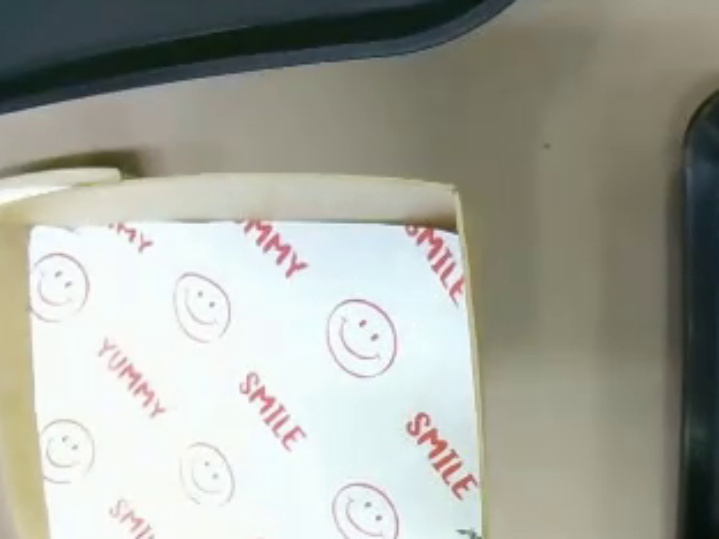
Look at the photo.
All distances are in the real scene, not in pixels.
The distance separating the point at (x=545, y=208) and the point at (x=694, y=355) is roughly 96 millimeters.
The distance from the point at (x=372, y=143) to the point at (x=132, y=100) is 135 millimeters.
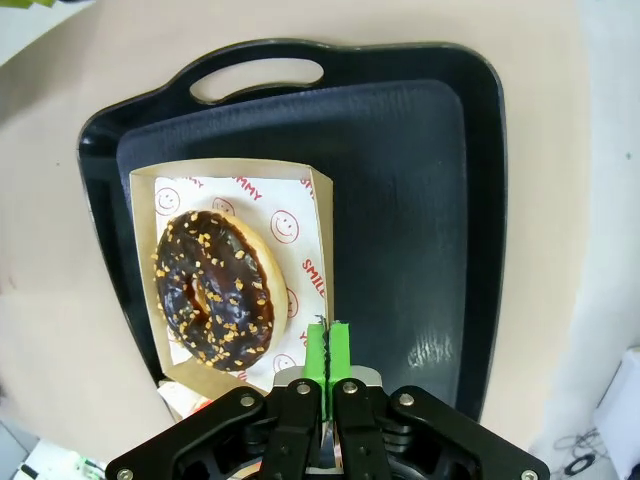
The distance separating the point at (x=327, y=153) and the point at (x=123, y=387) is roughly 345 millimeters.
The distance from the point at (x=514, y=99) to the point at (x=100, y=150) is 291 millimeters.
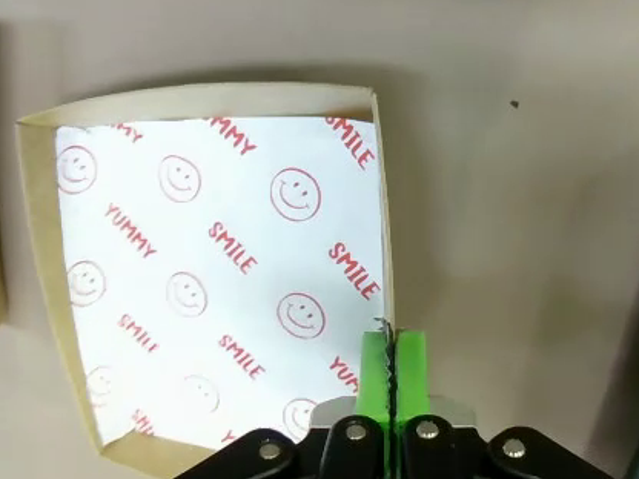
The distance separating the box at (x=198, y=251) and the point at (x=49, y=235) is roughly 73 millimeters.
The distance from the point at (x=171, y=323) to the point at (x=586, y=208) is 146 millimeters.
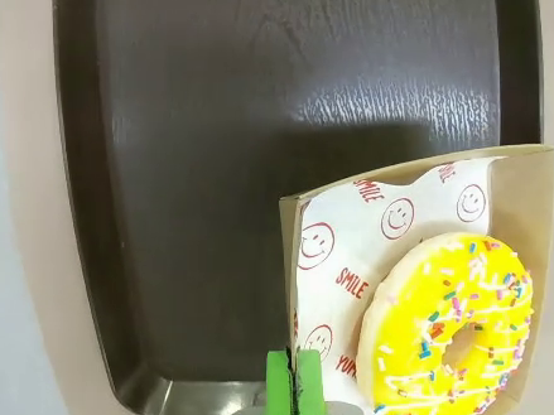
The distance separating the point at (x=80, y=362) and the yellow donut at (x=448, y=331) is roughly 284 millimeters.
The distance from the point at (x=64, y=128) to the point at (x=510, y=189) is 245 millimeters.
